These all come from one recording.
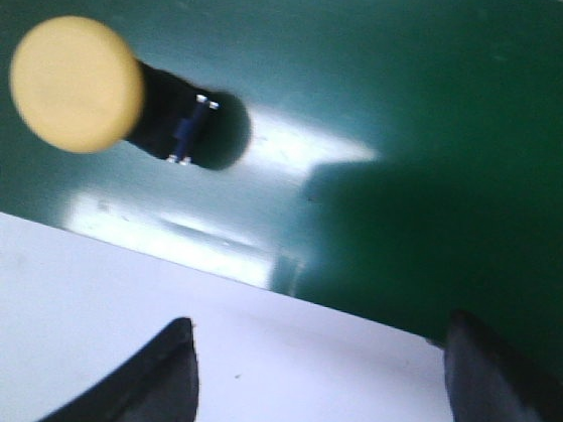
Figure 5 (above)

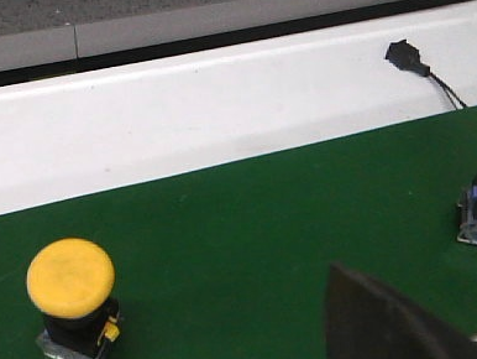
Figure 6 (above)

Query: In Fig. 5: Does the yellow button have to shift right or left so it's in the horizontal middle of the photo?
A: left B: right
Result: B: right
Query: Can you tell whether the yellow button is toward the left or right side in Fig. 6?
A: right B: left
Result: B: left
